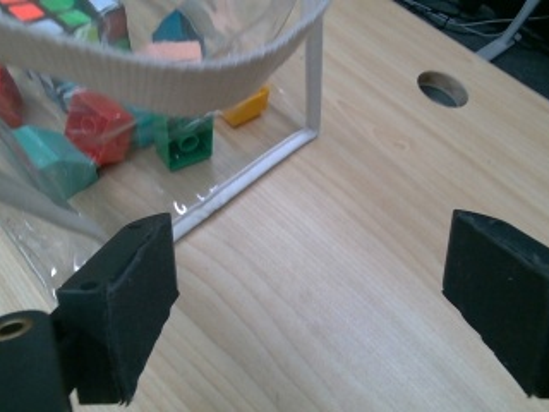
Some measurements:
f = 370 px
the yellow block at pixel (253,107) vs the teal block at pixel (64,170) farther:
the yellow block
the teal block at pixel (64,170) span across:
2.3 centimetres
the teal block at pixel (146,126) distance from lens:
23.2 centimetres
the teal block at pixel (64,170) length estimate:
4.0 centimetres
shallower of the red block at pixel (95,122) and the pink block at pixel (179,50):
the red block
